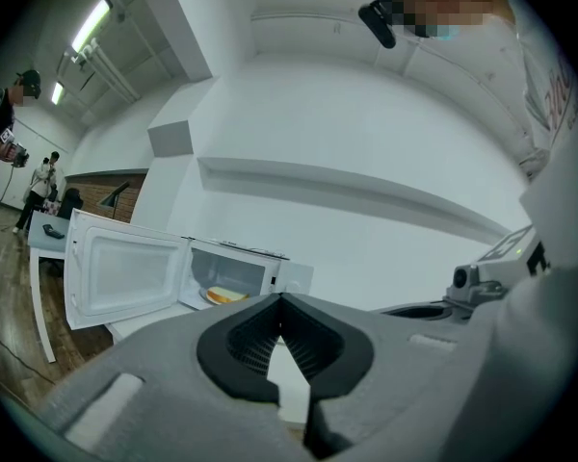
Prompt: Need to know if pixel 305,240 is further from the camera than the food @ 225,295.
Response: Yes.

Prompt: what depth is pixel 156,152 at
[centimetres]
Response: 73.3 cm.

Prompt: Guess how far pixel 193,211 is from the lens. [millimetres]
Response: 815 mm.

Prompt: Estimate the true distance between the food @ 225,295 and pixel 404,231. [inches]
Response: 39.5 in.

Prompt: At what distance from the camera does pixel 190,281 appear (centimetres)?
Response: 49.7 cm.

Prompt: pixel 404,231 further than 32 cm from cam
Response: Yes.

